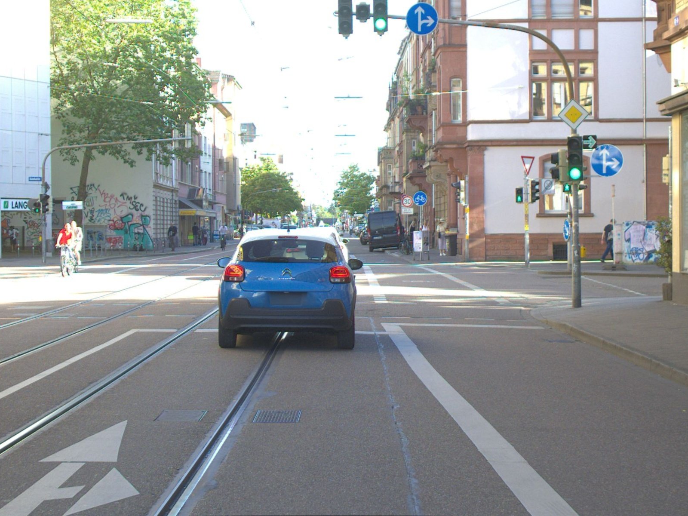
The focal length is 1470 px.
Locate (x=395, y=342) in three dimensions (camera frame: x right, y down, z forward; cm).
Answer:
(67, 110, 1923)

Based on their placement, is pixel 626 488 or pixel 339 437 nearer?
pixel 626 488

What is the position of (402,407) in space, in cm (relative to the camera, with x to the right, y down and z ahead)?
(49, 124, 1236)

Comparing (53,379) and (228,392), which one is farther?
(53,379)

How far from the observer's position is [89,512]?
7.83 meters

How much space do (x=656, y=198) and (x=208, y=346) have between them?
4391 cm

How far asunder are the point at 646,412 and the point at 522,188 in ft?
157

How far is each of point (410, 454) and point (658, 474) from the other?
65.5 inches

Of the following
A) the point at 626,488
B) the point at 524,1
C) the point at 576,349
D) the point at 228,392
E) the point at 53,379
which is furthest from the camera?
the point at 524,1

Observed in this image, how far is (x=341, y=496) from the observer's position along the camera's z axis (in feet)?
27.2

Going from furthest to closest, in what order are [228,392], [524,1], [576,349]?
[524,1], [576,349], [228,392]

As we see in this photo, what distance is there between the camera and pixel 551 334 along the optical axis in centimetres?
2130

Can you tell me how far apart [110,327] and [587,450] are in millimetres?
12990

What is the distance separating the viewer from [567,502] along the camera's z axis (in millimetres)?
8210

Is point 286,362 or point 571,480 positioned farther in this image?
point 286,362

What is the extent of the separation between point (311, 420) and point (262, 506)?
11.6ft

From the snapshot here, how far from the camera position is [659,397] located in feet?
44.5

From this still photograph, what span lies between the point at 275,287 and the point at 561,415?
605 centimetres

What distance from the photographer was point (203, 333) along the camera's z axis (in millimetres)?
19924

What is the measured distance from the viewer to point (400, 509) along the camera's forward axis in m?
8.03

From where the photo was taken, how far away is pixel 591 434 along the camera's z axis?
10946 mm

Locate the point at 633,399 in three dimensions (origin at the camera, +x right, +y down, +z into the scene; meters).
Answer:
(2.59, 1.26, 13.24)

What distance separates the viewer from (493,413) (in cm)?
1207
